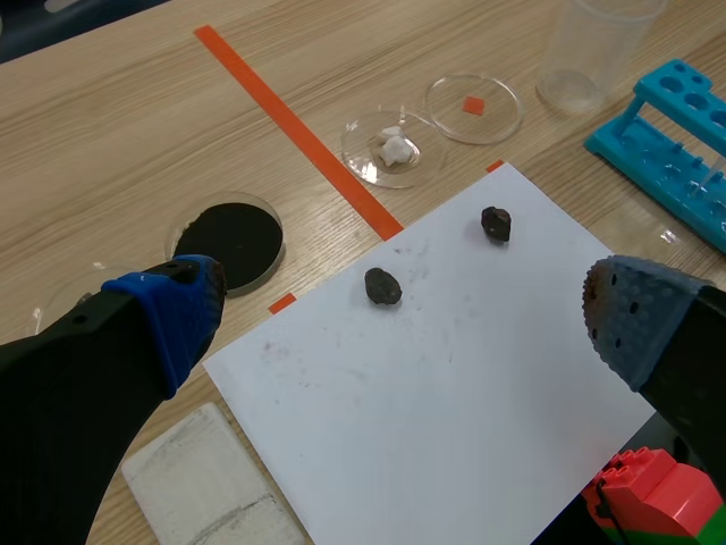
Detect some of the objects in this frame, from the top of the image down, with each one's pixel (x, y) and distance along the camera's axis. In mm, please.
clear plastic cup: [592, 42], 363 mm
clear petri dish: [465, 108], 420 mm
white crumpled piece: [386, 134], 385 mm
clear petri dish: [361, 143], 395 mm
white crumpled piece: [396, 150], 375 mm
blue test tube rack: [693, 191], 363 mm
dark rock: [496, 223], 340 mm
petri dish with black powder: [242, 232], 346 mm
dark rock: [381, 287], 312 mm
clear petri dish: [75, 291], 321 mm
white paper sheet: [448, 385], 296 mm
red toy brick: [647, 491], 235 mm

